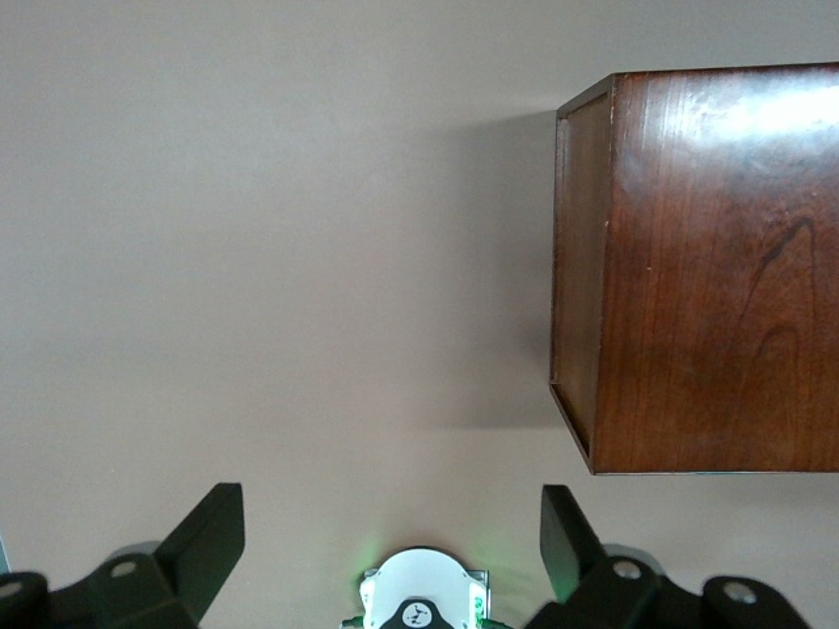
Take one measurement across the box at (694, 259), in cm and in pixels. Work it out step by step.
Actual size ~ 34.0 cm
Opposite edges: (694, 71), (694, 471)
Size in the image = 471 - 71 = 400 px
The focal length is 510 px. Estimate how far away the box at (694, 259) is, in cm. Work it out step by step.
Depth = focal length * actual size / size in the image = 510 * 34.0 / 400 = 43.4 cm
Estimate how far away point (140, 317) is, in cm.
68.1
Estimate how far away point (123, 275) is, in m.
0.667
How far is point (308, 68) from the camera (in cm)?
59.1
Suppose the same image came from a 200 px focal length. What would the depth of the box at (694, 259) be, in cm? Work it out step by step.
Depth = focal length * actual size / size in the image = 200 * 34.0 / 400 = 17.0 cm
